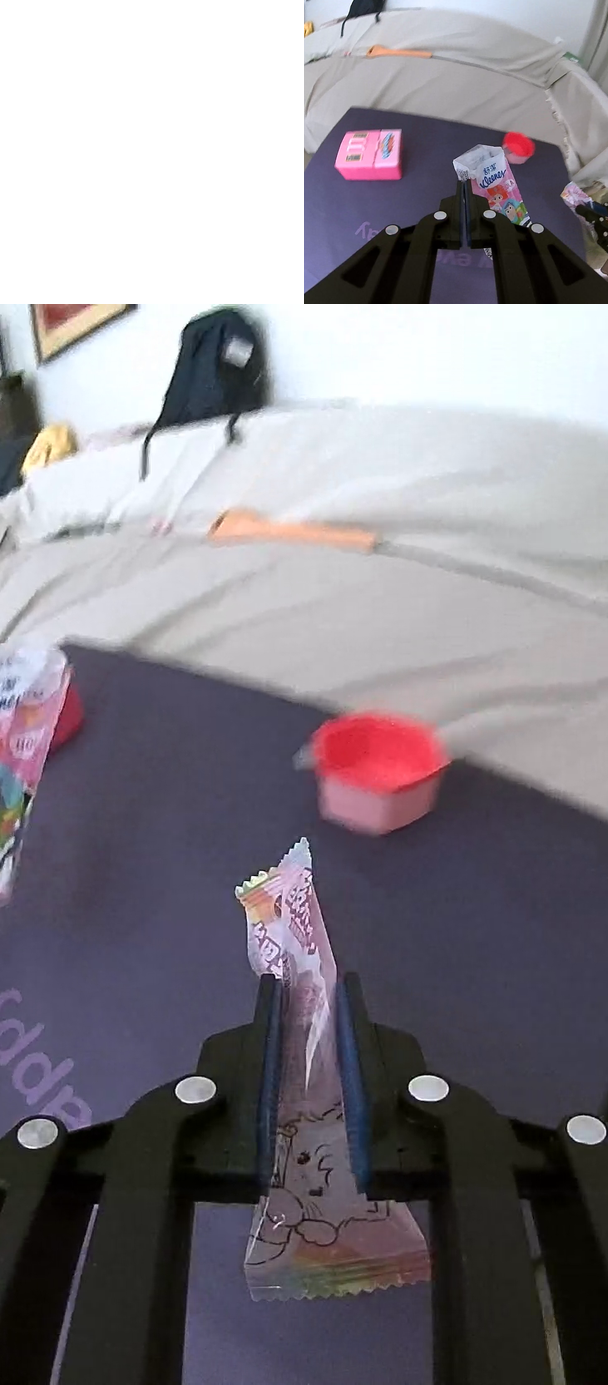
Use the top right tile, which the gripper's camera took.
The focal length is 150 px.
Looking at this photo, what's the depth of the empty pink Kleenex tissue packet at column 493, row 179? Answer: 139 mm
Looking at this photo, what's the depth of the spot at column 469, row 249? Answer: 181 mm
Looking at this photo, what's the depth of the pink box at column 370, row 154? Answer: 202 mm
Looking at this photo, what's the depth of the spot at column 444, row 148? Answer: 294 mm
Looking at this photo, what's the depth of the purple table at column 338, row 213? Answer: 171 mm
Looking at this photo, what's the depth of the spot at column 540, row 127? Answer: 457 mm
